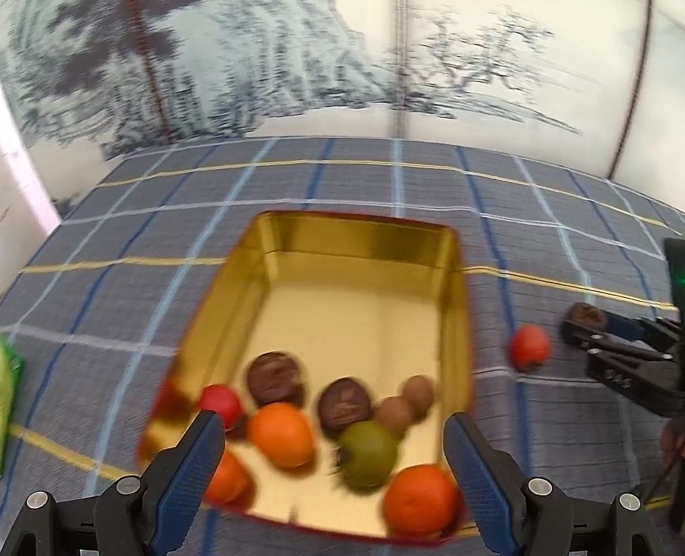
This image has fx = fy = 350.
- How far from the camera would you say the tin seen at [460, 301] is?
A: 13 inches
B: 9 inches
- B: 9 inches
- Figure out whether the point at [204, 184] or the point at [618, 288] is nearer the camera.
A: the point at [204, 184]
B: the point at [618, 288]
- B: the point at [618, 288]
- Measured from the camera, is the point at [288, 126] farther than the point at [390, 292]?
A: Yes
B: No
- A: Yes
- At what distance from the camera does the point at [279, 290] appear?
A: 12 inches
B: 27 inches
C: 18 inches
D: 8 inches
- A: 12 inches
